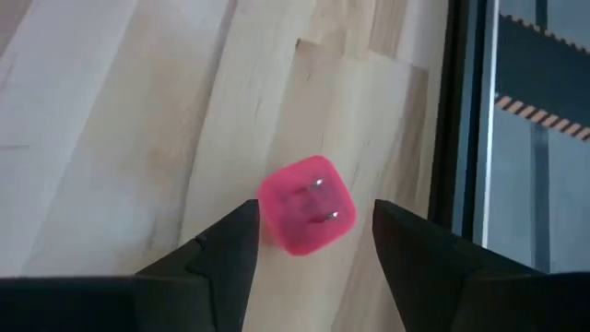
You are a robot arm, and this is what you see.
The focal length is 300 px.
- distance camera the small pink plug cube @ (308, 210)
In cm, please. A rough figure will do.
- approx. 13 centimeters
